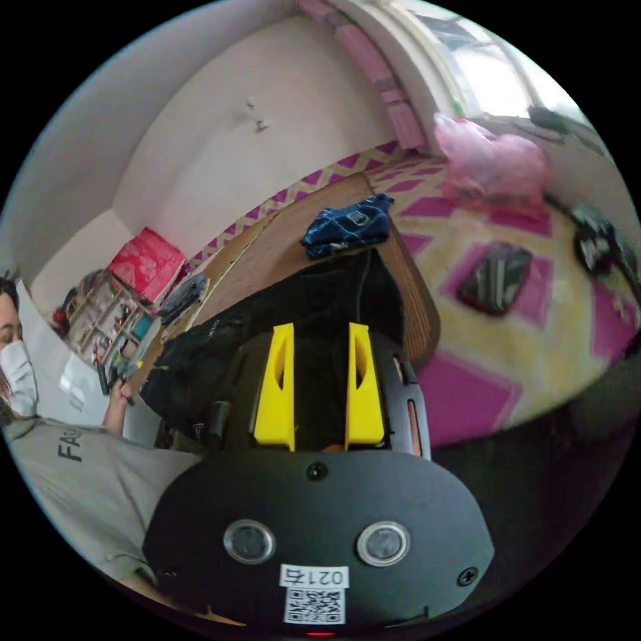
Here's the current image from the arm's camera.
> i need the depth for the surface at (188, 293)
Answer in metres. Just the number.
1.065
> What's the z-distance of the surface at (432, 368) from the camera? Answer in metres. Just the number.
0.253
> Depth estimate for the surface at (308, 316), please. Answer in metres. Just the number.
0.439
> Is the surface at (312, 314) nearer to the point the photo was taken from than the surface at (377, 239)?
Yes
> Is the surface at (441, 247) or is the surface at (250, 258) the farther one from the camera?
surface at (250, 258)
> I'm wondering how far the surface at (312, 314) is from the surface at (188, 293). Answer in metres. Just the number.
1.083
